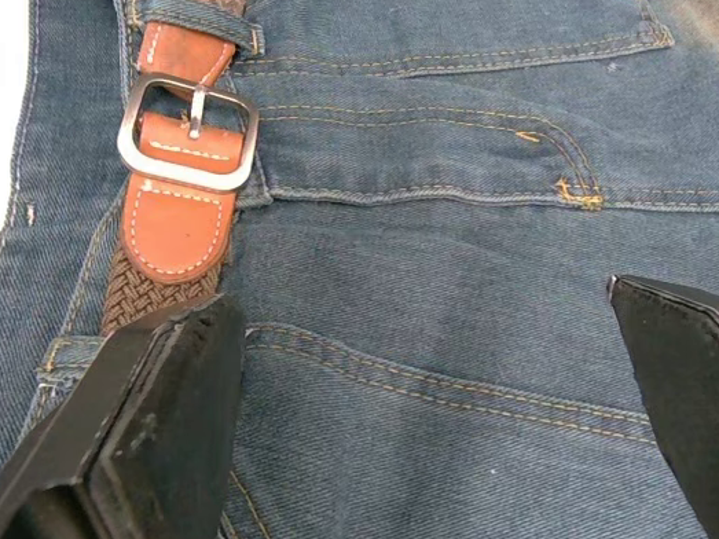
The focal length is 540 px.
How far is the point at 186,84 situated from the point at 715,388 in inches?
5.82

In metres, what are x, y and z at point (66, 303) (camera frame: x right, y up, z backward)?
(-0.077, -0.009, -0.144)

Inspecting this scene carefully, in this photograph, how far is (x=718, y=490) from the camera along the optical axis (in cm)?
6.9

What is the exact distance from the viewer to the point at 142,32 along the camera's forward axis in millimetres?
171

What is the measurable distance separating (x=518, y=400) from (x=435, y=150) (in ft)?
0.309

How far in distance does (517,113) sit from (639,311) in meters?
0.146

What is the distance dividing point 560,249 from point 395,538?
0.361 ft

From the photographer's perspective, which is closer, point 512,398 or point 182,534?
point 182,534

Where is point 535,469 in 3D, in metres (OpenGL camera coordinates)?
(0.052, -0.059, -0.154)

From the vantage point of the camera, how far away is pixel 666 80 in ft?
0.785

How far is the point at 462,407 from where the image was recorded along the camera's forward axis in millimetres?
158

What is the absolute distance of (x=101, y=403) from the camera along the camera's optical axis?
6.2 centimetres

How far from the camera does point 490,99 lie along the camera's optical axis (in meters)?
0.218

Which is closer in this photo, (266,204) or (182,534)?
(182,534)

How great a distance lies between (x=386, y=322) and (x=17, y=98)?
0.135m

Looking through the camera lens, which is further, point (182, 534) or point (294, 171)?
point (294, 171)

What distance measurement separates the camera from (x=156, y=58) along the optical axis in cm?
16.0

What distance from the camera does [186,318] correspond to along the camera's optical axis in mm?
78

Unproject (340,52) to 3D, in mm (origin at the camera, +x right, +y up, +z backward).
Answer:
(-7, 85, -213)

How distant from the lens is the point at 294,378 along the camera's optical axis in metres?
0.152
